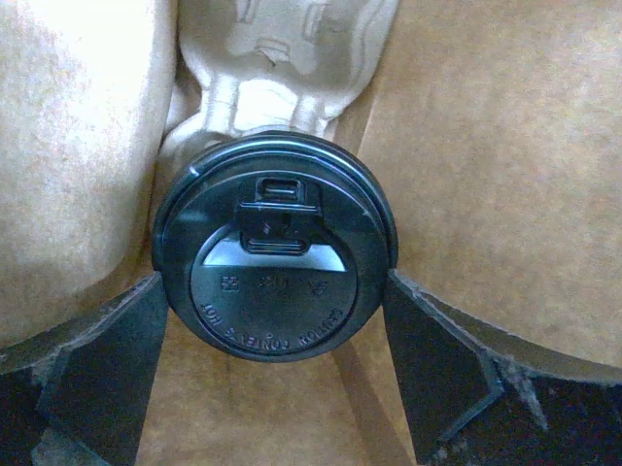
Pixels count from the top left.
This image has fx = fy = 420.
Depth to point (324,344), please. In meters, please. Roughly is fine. 0.15 meters
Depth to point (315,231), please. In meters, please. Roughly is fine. 0.14 meters
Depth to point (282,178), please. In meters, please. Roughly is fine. 0.13 meters
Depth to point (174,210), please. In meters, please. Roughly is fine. 0.13 meters
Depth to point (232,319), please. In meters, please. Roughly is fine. 0.15 meters
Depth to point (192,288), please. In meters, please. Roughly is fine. 0.14 meters
